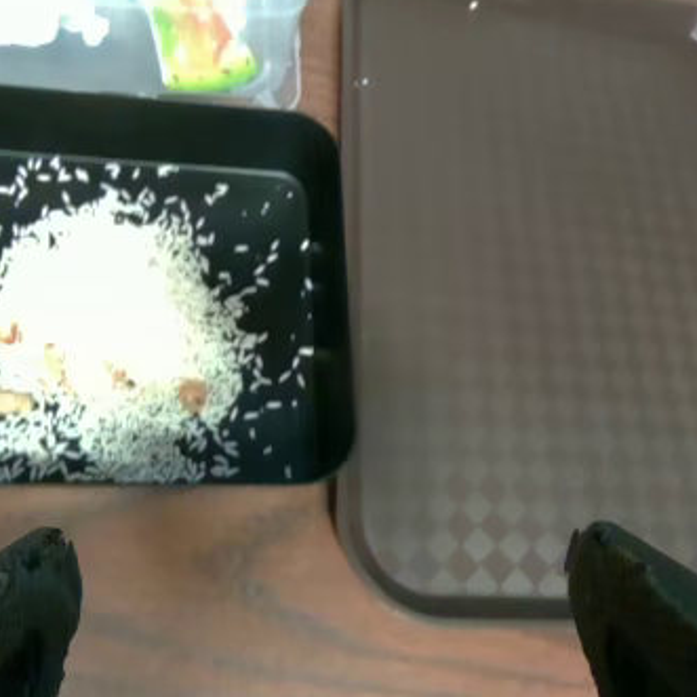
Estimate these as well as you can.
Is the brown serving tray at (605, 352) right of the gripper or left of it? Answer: right
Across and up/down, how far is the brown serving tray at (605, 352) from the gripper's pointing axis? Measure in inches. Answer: right 6.1 inches and down 4.2 inches
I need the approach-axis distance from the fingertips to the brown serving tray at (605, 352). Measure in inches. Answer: ~10.0 inches
